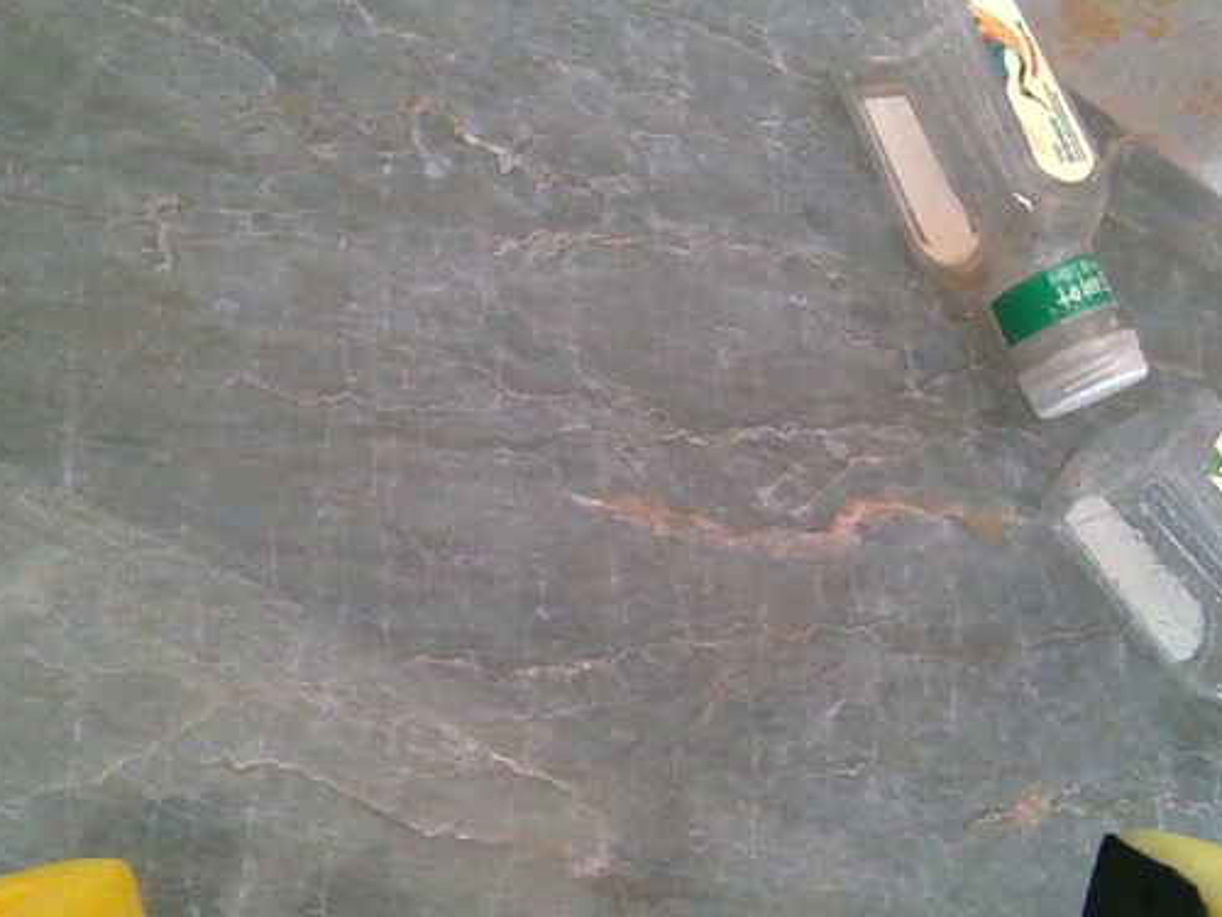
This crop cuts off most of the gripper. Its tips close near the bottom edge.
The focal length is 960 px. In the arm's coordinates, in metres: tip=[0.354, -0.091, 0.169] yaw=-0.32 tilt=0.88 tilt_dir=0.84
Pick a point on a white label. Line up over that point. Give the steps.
White label: at (1047, 121)
Where the gripper would land: (330, 871)
Error right in the image: about 0.213 m
Error up in the image: about 0.245 m
Image right, in the arm's axes = (cos(yaw), sin(yaw)) = (cos(-0.32), sin(-0.32)) = (0.949, -0.315)
Image up, in the arm's axes = (-sin(yaw), cos(yaw)) = (0.315, 0.949)
Move = error right * image right + error up * image up = 0.213 * (0.949, -0.315) + 0.245 * (0.315, 0.949) = (0.279, 0.165) m
Goal = tip + move = (0.354, -0.091) + (0.279, 0.165) = (0.633, 0.074) m
Distance to move = sqrt(0.279^2 + 0.165^2) = 0.324 m
Lined up before the move (within 0.02 m)? 0.324 >= 0.02, so no
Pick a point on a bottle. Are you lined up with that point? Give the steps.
Bottle: at (988, 160)
Where the gripper would land: (330, 871)
Error right in the image: about 0.196 m
Error up in the image: about 0.234 m
Image right, in the arm's axes = (cos(yaw), sin(yaw)) = (cos(-0.32), sin(-0.32)) = (0.949, -0.315)
Image up, in the arm's axes = (-sin(yaw), cos(yaw)) = (0.315, 0.949)
Move = error right * image right + error up * image up = 0.196 * (0.949, -0.315) + 0.234 * (0.315, 0.949) = (0.260, 0.160) m
Goal = tip + move = (0.354, -0.091) + (0.260, 0.160) = (0.614, 0.069) m
Distance to move = sqrt(0.260^2 + 0.160^2) = 0.305 m
Lined up (within 0.02 m)? 0.305 >= 0.02, so no
